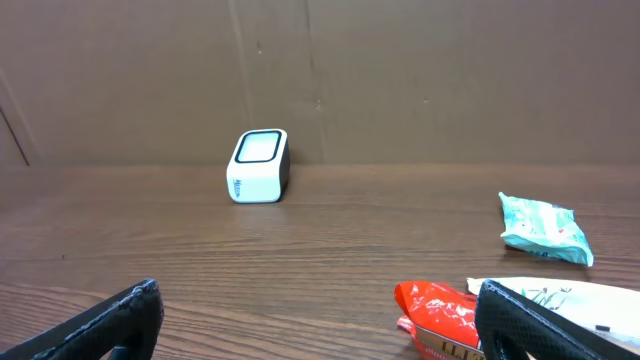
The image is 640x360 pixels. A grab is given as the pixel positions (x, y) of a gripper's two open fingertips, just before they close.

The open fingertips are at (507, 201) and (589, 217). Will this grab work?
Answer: No

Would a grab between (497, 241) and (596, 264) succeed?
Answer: Yes

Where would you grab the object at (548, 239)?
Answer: [[499, 237], [597, 260]]

